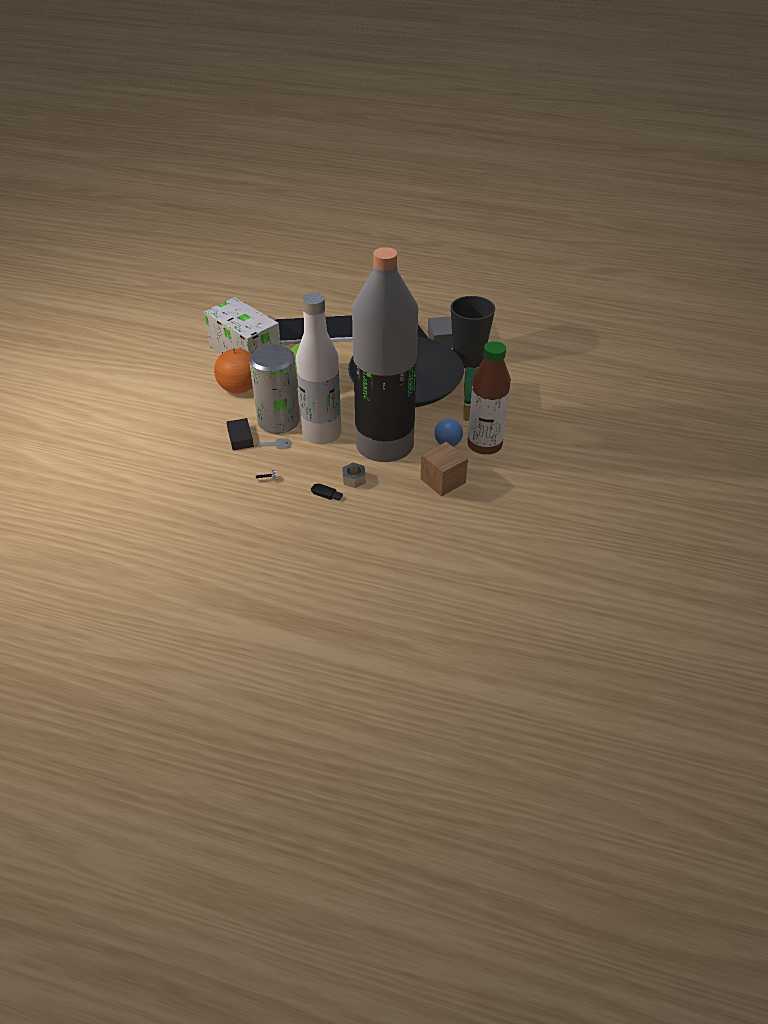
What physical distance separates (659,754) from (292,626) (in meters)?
0.445

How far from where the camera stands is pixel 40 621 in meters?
1.056

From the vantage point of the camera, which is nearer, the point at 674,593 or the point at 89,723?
the point at 89,723

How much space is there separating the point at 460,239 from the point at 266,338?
56.9cm

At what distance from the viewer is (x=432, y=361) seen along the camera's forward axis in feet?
4.673

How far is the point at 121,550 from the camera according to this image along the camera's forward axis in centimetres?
114.1

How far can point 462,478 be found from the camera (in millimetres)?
1224

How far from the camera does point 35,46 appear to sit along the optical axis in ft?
8.678

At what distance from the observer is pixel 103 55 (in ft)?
8.481

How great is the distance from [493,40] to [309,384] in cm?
201.1

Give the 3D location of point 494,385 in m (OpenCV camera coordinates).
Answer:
(0.154, -0.176, 1.194)

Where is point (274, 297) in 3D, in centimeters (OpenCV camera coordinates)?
(-20.4, -39.9, 159.8)

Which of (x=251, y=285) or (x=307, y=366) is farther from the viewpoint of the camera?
(x=251, y=285)

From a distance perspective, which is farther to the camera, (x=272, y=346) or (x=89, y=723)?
(x=272, y=346)

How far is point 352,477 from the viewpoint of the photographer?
121.9 cm

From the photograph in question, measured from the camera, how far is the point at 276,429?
1305mm

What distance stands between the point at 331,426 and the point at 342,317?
33.6 centimetres
